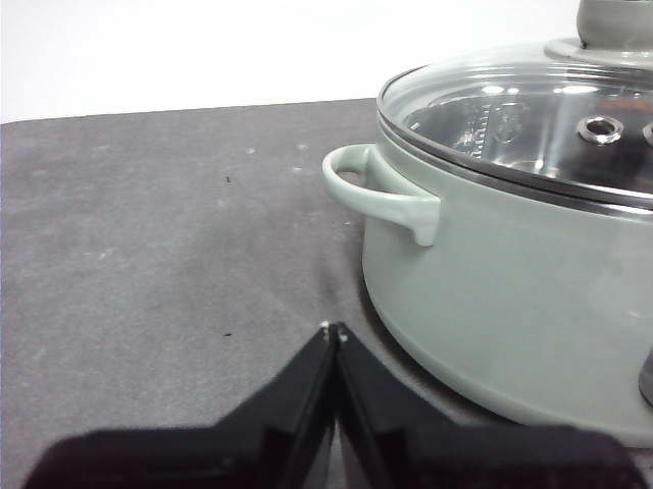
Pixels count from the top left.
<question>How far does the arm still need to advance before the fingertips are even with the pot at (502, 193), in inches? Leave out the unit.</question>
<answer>2.2</answer>
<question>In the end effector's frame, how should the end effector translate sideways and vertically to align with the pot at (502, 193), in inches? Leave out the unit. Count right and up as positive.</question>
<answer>(2.5, 1.1)</answer>
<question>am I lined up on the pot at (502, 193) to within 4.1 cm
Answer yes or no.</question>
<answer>no</answer>
